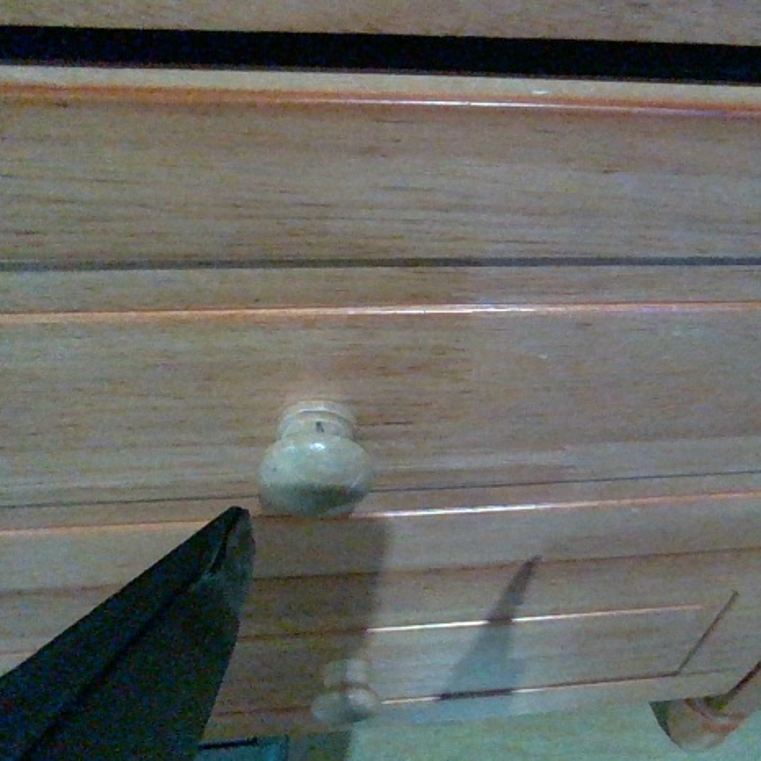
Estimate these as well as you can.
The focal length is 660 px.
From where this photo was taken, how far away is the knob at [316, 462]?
13.1 centimeters
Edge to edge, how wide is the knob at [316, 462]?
2.2 centimeters
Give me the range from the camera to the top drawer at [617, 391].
14.6 centimeters
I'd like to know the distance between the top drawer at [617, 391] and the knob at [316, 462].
6.7 centimeters
